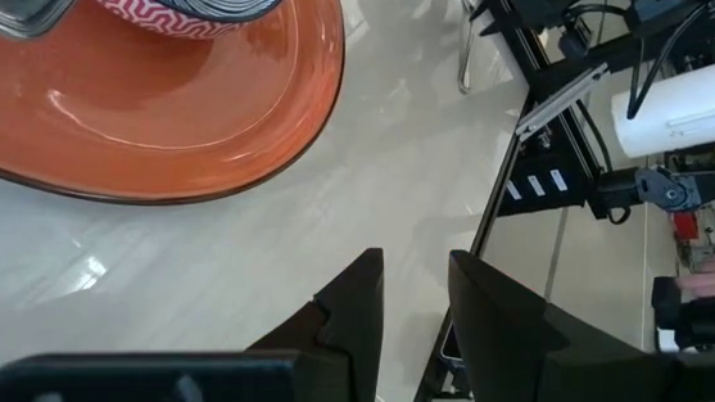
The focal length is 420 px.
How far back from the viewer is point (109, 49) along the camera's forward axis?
21.7cm

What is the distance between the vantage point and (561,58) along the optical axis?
0.61 m

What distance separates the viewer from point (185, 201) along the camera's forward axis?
0.21 m

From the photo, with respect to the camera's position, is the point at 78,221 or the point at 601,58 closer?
the point at 78,221

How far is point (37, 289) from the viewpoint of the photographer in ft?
0.62

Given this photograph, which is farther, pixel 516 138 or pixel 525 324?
pixel 516 138

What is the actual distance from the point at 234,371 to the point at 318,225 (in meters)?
0.27

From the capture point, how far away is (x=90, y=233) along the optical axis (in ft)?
0.67

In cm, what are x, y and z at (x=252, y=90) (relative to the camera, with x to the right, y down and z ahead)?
(-6.6, -7.0, 26.6)

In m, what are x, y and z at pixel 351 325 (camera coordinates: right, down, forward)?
(-0.001, 0.020, 0.066)

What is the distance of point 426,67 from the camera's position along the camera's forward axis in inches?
16.93

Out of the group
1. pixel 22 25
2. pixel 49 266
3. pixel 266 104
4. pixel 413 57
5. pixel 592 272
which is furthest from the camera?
pixel 592 272

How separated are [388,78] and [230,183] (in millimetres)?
213

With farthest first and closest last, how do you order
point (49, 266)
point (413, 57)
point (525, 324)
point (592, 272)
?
point (592, 272) > point (413, 57) > point (49, 266) > point (525, 324)

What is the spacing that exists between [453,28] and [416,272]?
297mm

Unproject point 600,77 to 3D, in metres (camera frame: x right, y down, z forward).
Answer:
(0.327, -0.166, 0.537)

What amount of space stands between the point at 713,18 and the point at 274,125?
0.51 m

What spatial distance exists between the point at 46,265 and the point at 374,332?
0.585 feet

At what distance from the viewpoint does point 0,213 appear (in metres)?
0.18

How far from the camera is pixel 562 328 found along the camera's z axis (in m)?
0.06

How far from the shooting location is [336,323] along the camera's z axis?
0.219ft

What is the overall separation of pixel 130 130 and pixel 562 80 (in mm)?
560

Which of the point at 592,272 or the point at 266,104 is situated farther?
the point at 592,272
